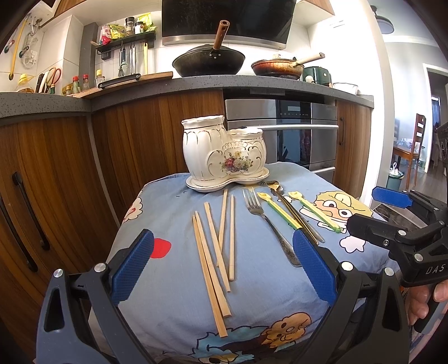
**Question:** To get the steel fork at (251,198) sharp after focusing on the black wok at (206,60), would the focus have to move farther out?
1. no 2. yes
**Answer:** 1

**Question:** Does the black wok at (206,60) fall short of being as close to the camera as the steel fork at (251,198)?
1. no 2. yes
**Answer:** 2

